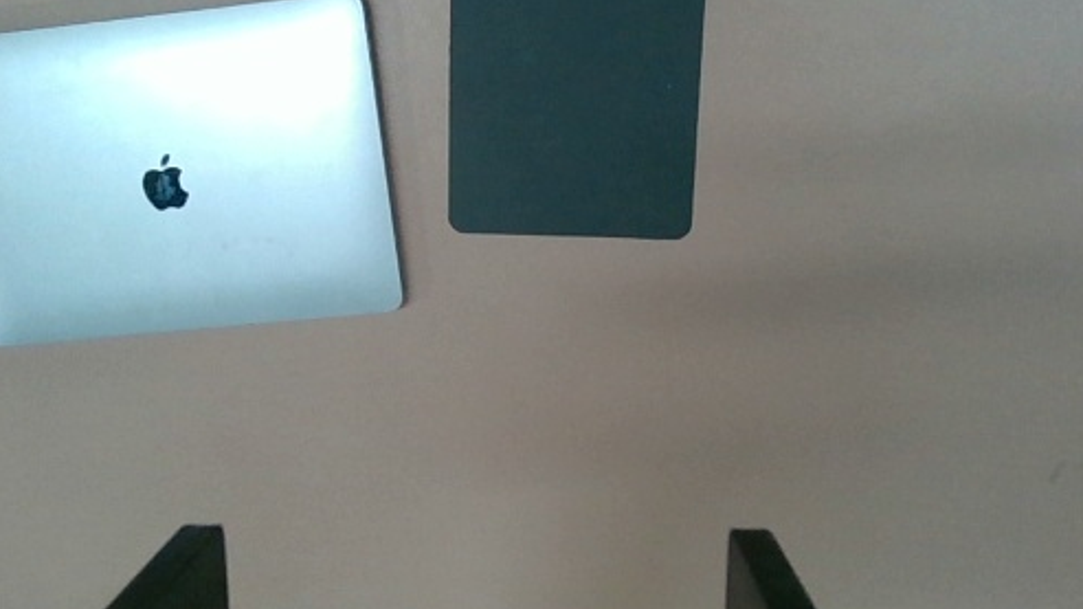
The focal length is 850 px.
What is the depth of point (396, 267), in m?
0.582
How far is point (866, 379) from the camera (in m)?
0.595
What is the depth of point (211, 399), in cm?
61.1
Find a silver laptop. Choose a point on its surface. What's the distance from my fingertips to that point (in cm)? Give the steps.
Where the fingertips would meet: pixel (476, 573), depth ~ 16.4 cm
Silver laptop: pixel (159, 174), depth ~ 57.2 cm
Forward = object depth - fingertip depth = 57.2 - 16.4 = 40.8 cm
Right of the fingertips ~ -24.0 cm
Down from the fingertips ~ -11.4 cm
Distance = sqrt(forward**2 + right**2 + down**2) = sqrt(40.8**2 + (-24.0)**2 + (-11.4)**2) = 48.7 cm
